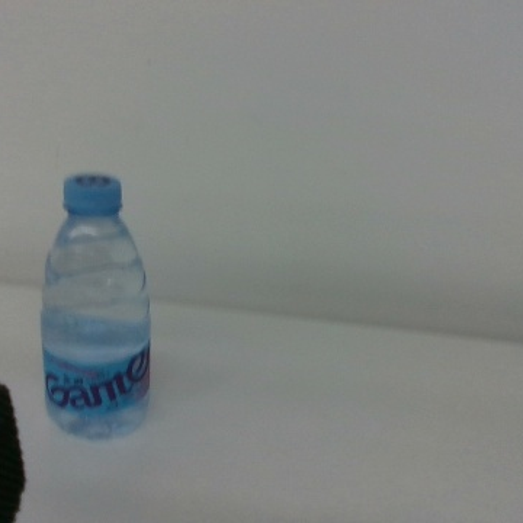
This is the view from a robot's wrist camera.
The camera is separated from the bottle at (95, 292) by 375 millimetres.
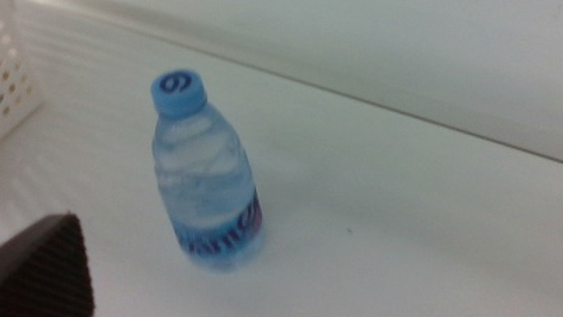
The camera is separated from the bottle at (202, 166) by 420 millimetres.
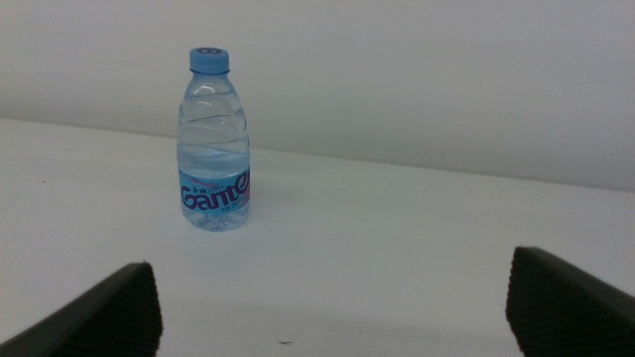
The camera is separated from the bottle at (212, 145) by 385 millimetres.
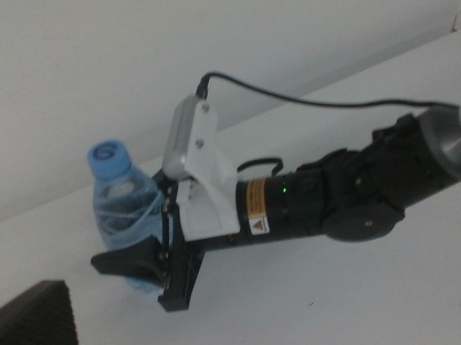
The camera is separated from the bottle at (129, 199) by 413 millimetres.
